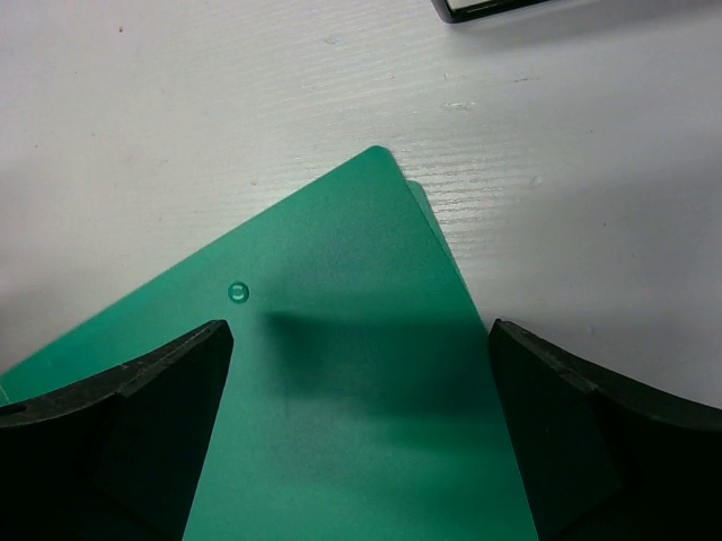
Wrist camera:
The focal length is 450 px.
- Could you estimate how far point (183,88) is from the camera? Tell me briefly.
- About 16.5 centimeters from the camera.
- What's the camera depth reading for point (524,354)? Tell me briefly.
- Point (524,354) sits about 11.6 centimeters away.
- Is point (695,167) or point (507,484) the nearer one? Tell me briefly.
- Should be point (695,167).
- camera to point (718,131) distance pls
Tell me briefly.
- I'd say 11.8 centimeters.
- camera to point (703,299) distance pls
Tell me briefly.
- Roughly 12.3 centimeters.
